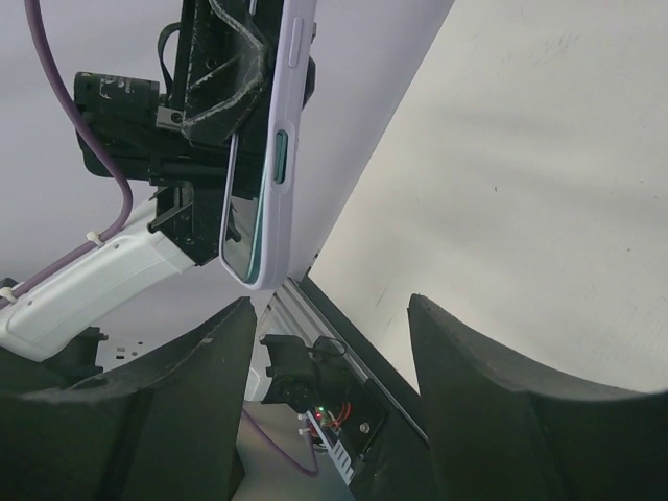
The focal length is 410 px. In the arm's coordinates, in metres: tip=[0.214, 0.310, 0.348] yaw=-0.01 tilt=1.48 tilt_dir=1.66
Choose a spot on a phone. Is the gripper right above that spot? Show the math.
Phone: pixel (256, 256)
Going straight down, the gripper lands at: (637, 414)
Gap right in the picture ≈ -0.023 m
Gap up in the picture ≈ 0.023 m
Picture right, in the arm's axes = (cos(yaw), sin(yaw)) = (cos(-0.01), sin(-0.01)) = (1.000, -0.010)
Picture up, in the arm's axes = (-sin(yaw), cos(yaw)) = (0.010, 1.000)
Move = gap right × picture right + gap up × picture up = -0.023 × (1.000, -0.010) + 0.023 × (0.010, 1.000) = (-0.023, 0.023) m
Target = tip + move = (0.214, 0.310) + (-0.023, 0.023) = (0.191, 0.333) m
Distance to move = √((-0.023)² + 0.023²) = 0.033 m
Lined up (within 0.02 m)? 0.033 ≥ 0.02, so no
